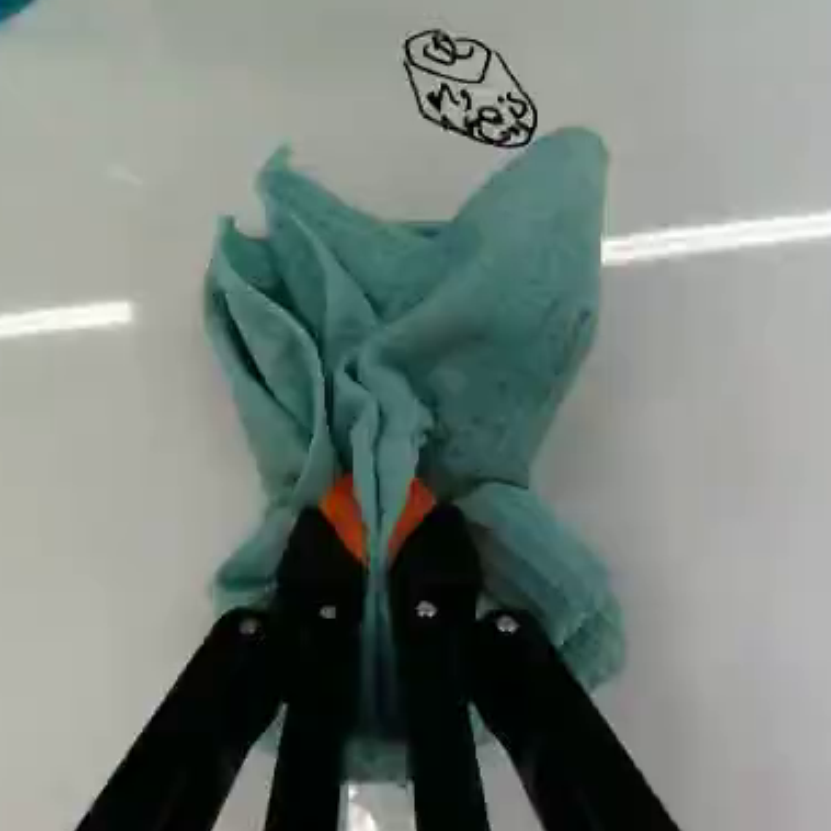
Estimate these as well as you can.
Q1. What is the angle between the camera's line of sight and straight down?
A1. Roughly 7 deg.

